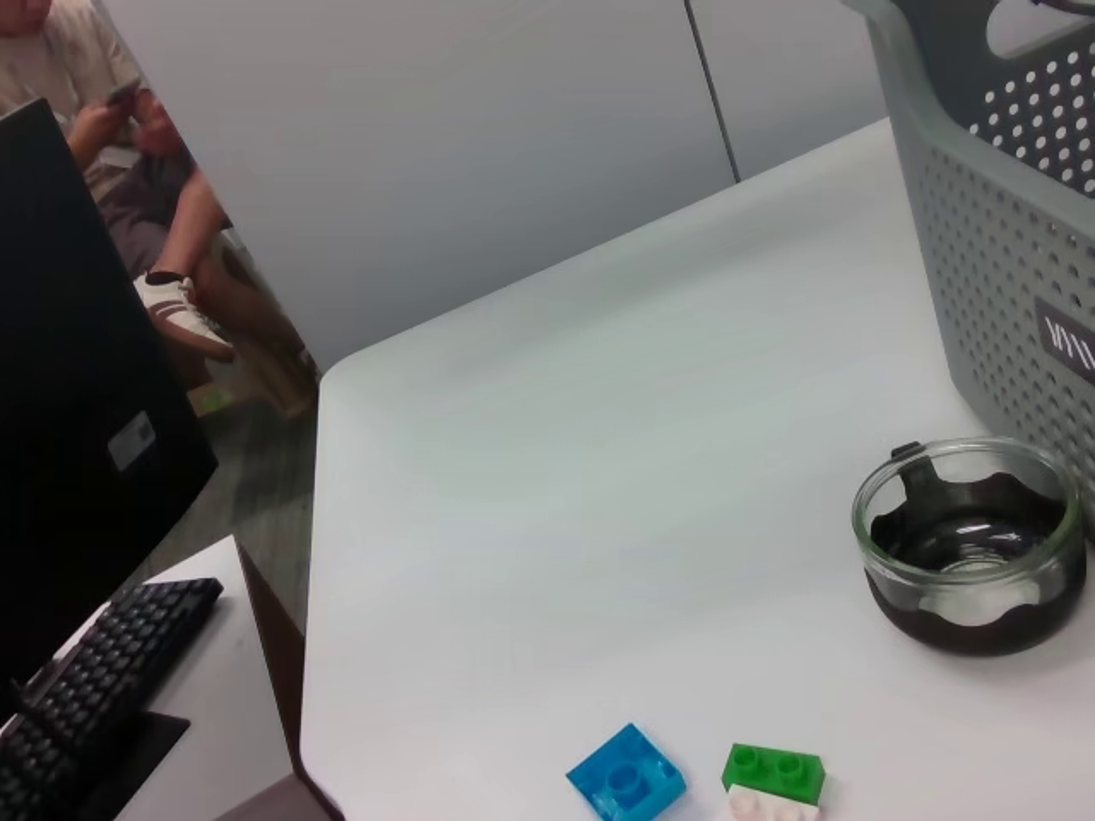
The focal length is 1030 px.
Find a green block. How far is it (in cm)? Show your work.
Pixel: (784, 773)
Edge pixels: (728, 764), (822, 782)
Apparent size = √((822 - 728)² + (782 - 764)²) = 96 px
Physical size ≈ 3.2 cm
Distance = focal length · physical size / apparent size = 1030 · 3.2 / 96 = 34.3 cm
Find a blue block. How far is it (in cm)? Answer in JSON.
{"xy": [628, 782], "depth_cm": 36.8}
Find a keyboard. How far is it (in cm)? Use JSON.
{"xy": [124, 657], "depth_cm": 87.8}
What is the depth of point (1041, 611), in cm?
34.7
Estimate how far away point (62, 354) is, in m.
0.786
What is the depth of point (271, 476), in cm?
222.1
